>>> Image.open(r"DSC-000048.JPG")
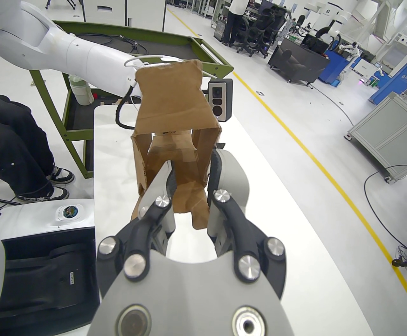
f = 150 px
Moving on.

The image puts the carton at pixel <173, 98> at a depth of 0.117 m.
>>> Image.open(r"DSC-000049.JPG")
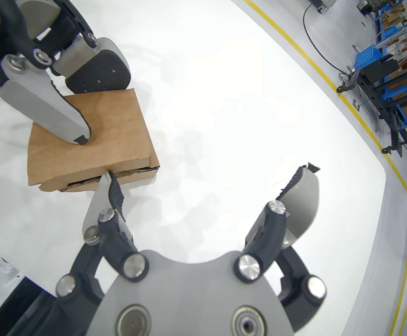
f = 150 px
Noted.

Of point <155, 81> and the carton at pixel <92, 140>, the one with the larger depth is point <155, 81>.
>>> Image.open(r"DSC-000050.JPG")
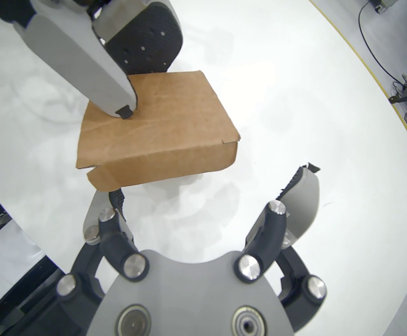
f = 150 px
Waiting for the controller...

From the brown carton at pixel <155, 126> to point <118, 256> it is 0.064 m.
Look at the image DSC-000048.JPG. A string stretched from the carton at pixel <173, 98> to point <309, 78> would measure 4.616 m.
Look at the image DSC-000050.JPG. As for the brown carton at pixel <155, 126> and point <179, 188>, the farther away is point <179, 188>.
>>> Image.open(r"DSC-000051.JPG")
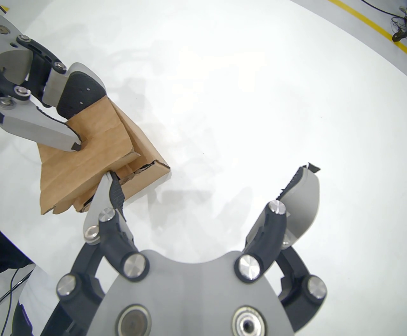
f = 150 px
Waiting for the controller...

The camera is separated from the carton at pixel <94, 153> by 0.126 m.
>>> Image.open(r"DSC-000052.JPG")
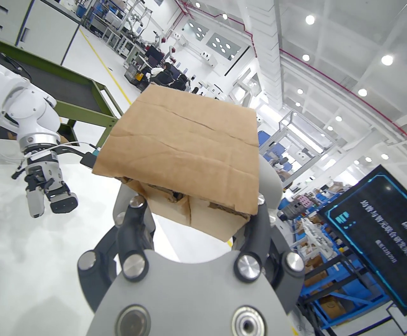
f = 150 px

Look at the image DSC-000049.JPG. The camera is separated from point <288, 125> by 0.309 m.
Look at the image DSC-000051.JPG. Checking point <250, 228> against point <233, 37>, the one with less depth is point <250, 228>.
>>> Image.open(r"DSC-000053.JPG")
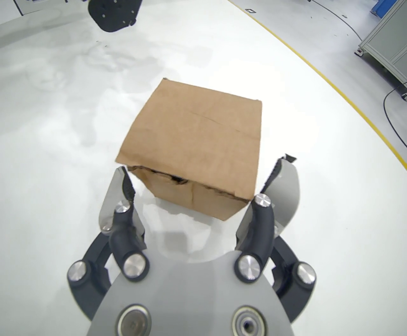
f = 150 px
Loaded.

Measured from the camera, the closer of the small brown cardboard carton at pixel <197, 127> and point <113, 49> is the small brown cardboard carton at pixel <197, 127>.
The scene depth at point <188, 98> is 0.105 m.
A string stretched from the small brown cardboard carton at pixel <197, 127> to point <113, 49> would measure 0.272 m.
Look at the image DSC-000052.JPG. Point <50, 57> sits 1.230 m from the camera.
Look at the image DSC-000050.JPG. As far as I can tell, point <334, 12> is 1.252 m from the camera.
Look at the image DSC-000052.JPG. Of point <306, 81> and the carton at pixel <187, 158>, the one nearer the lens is the carton at pixel <187, 158>.
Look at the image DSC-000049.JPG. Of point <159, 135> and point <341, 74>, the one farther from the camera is point <341, 74>.
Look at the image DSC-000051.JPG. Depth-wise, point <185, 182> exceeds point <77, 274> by 0.149 m.
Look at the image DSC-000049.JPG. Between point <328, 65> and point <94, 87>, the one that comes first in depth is point <94, 87>.
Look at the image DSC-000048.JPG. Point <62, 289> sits 0.477 m from the camera.
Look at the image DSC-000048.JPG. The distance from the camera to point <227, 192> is 0.089 m.
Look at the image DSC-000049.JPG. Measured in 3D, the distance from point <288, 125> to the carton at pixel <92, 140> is 0.337 m.
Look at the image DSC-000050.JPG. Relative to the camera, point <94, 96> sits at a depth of 0.074 m.
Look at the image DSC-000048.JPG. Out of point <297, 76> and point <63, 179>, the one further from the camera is point <297, 76>.
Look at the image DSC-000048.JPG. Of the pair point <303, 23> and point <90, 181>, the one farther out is point <303, 23>.
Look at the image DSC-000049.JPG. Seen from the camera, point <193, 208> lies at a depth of 0.227 m.
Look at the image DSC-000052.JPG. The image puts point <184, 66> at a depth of 6.000 m.
